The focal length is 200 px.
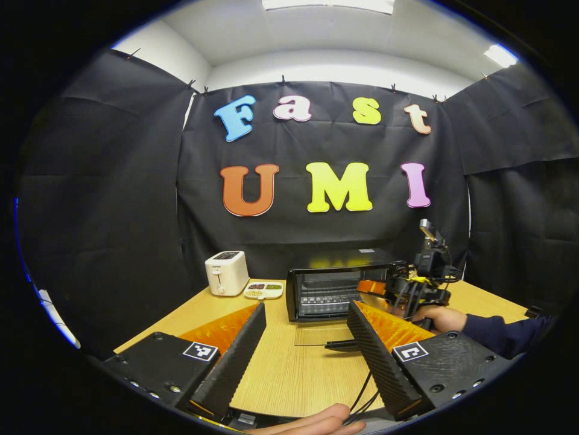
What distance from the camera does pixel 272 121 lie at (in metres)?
0.950

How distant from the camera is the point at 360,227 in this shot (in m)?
0.895

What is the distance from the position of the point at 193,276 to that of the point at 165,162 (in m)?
0.695

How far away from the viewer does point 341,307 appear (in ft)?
1.508

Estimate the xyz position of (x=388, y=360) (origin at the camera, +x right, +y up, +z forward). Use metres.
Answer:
(0.042, -0.074, 0.055)

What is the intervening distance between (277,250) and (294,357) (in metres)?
0.629

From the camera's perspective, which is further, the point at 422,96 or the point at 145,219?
the point at 422,96

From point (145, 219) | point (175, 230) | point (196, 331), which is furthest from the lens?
point (175, 230)

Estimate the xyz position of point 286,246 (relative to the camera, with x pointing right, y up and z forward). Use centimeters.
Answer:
(-1.7, -15.5, 91.1)

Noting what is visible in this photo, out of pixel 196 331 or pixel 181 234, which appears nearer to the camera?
pixel 196 331

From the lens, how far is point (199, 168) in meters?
0.934

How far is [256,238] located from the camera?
91.8cm

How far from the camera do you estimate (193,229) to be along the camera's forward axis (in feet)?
3.066

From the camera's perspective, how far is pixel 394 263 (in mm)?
425

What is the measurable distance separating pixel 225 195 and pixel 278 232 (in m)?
0.342

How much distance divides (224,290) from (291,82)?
1.349 meters

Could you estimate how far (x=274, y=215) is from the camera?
92.2 centimetres

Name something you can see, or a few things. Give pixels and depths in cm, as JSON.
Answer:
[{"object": "small snack tray", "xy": [264, 291], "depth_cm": 66.9}]
